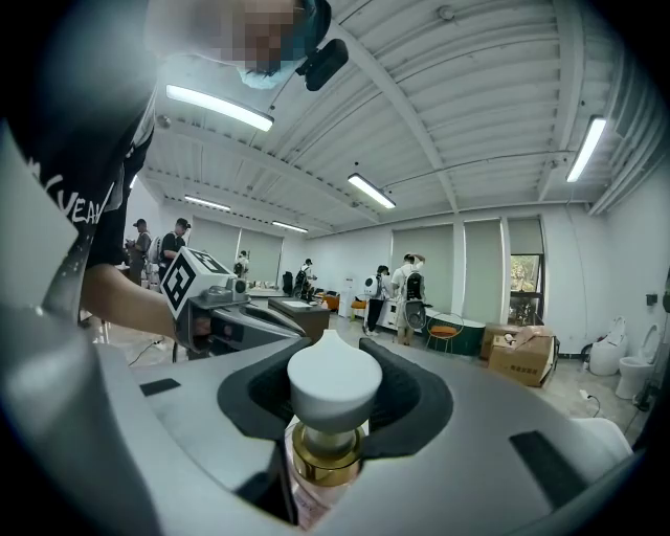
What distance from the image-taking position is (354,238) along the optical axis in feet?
16.254

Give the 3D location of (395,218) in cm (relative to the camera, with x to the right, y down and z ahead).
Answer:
(151.4, -122.8, 386.1)

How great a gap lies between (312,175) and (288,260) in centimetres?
304.5

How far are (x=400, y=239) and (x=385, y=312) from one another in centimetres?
195.9

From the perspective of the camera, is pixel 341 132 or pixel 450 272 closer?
pixel 341 132

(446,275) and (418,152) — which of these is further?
(446,275)

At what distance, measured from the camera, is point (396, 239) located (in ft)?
13.374

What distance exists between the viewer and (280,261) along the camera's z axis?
5.114m

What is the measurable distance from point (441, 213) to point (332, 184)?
2445 mm

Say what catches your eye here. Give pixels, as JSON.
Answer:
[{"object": "white cap", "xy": [332, 383]}]

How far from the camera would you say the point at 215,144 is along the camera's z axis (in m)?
1.585

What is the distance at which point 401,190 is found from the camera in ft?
9.356

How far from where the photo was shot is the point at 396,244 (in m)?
4.058

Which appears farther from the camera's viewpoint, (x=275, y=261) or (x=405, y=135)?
(x=275, y=261)

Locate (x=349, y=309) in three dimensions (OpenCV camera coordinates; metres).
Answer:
(0.376, 1.319, 4.657)

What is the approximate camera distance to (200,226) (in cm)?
398.8

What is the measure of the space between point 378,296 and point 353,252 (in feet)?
6.730

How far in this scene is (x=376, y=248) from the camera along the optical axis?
4404mm
